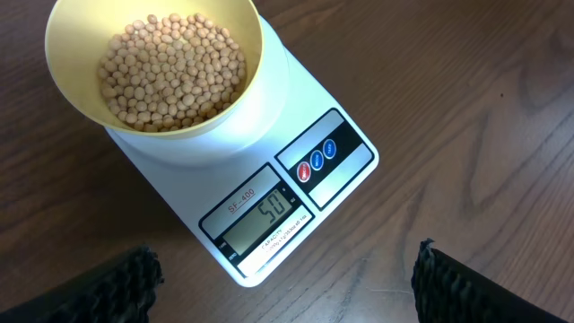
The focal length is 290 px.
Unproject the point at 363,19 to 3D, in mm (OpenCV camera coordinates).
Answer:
(76, -149, 301)

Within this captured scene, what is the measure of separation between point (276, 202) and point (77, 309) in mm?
157

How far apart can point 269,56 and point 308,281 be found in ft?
0.578

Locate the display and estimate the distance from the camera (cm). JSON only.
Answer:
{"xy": [261, 215], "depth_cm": 21.4}

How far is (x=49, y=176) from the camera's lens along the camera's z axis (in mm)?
214

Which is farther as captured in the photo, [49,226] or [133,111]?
[49,226]

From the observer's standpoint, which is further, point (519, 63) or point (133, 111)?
point (519, 63)

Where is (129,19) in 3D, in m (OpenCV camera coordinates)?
(-0.111, -0.099, 0.199)

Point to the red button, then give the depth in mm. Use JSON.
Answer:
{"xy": [307, 168], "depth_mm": 229}

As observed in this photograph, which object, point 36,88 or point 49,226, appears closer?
point 49,226

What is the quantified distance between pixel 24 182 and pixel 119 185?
0.213ft

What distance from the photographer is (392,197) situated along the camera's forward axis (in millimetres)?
254

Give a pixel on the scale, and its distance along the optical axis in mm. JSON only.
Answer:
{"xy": [300, 93], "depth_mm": 241}

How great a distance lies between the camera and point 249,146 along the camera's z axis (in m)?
0.213

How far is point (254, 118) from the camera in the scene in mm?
212

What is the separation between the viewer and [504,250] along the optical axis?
260 mm

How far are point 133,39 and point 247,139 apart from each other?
10.3 centimetres

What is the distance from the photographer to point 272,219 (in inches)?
8.48

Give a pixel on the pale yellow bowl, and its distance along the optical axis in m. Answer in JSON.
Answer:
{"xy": [67, 75], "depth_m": 0.156}

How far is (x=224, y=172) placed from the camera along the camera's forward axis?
0.213 metres

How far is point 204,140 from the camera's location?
0.201 m

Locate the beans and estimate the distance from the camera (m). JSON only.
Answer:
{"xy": [171, 72], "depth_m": 0.195}
